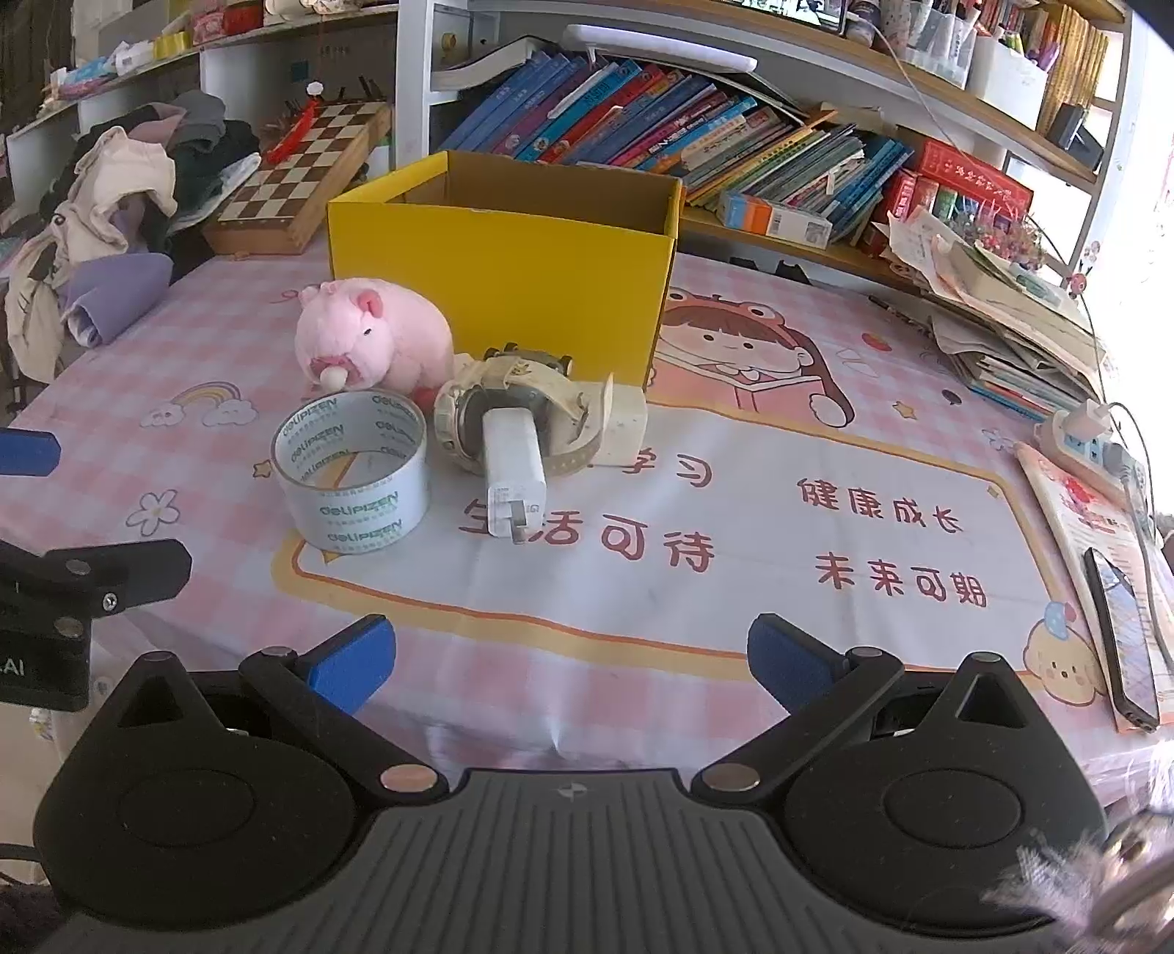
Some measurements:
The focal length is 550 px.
### If the robot must leave behind whichever item appears nearer the bottom of the photo, which of the pink plush or the small white charger block at (515, 478) does it take?
the pink plush

### A vertical line starts at the photo's centre and slides sideways. To cross the pink plush before reaching a side edge, which way should it slide, right or left?
left

### Moving the pink plush which way, right or left, would make it more off-centre in the picture?
left

